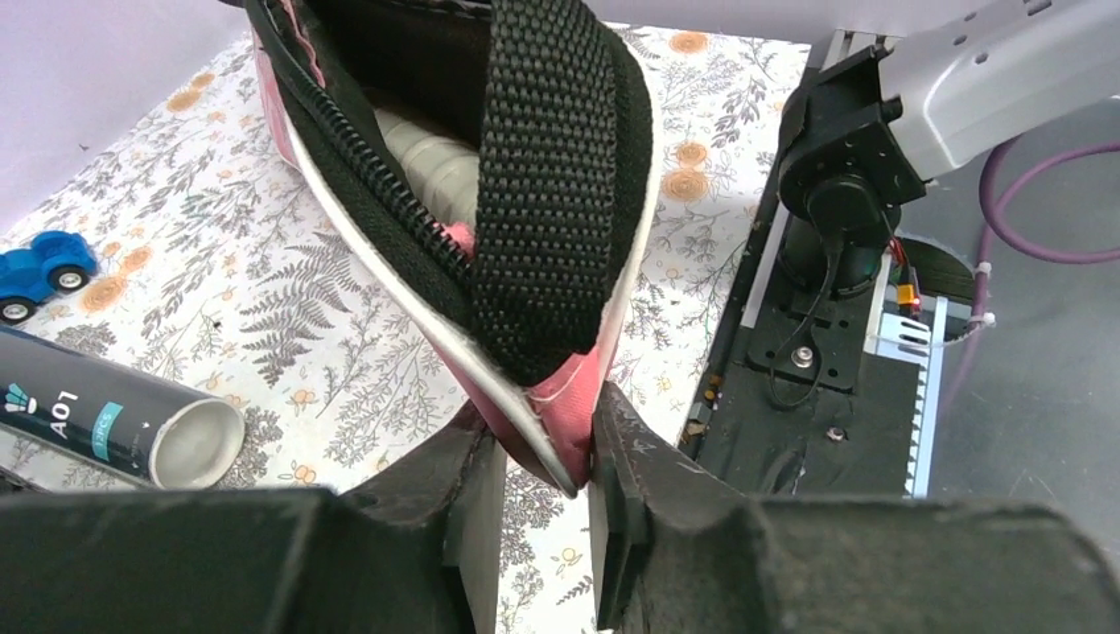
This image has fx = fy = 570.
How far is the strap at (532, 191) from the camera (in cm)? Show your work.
Actual size ≈ 2.0 cm
Opposite edges: (479, 191), (613, 193)
Size in pixels = √((613 − 479)² + (193 − 191)²) = 134 px
Depth = focal length × actual size ÷ size in pixels = 570 × 2.0 ÷ 134 = 8.5 cm
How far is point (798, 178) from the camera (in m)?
0.32
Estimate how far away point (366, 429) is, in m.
0.40
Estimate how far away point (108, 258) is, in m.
0.54
